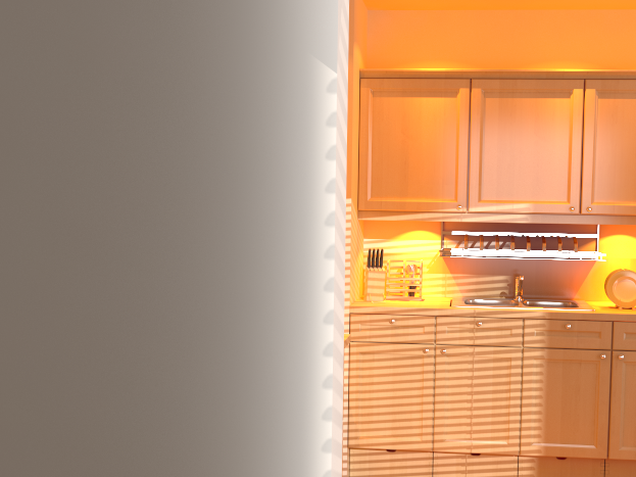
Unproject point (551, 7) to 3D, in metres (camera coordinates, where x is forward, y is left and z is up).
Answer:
(5.02, -1.30, 1.29)

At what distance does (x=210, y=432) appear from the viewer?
45.9 inches

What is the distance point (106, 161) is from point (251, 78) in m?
0.21

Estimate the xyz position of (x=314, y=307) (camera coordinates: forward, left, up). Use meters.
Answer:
(1.14, 0.00, -0.09)

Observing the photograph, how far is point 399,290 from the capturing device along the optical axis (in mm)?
5041

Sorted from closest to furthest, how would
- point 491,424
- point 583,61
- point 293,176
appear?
point 293,176, point 491,424, point 583,61

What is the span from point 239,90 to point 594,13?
4.37 metres

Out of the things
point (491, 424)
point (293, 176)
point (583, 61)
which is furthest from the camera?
point (583, 61)

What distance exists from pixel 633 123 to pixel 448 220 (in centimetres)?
110

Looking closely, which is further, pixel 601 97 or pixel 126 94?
pixel 601 97

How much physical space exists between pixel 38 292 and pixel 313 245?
1.20 feet

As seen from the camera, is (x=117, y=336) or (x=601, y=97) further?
(x=601, y=97)

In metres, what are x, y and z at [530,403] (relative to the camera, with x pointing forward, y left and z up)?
(4.58, -1.09, -0.85)

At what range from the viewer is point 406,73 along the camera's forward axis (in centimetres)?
489

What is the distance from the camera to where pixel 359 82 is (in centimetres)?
495

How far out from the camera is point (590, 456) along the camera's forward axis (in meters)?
4.53

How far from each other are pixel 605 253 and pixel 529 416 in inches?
43.7

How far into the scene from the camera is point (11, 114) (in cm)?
119

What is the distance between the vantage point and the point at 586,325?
178 inches

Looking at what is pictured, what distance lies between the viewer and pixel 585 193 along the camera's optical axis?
4758mm

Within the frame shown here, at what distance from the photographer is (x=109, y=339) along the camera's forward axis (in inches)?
46.6

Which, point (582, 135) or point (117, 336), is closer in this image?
point (117, 336)

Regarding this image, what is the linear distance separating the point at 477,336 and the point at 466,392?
0.30 metres
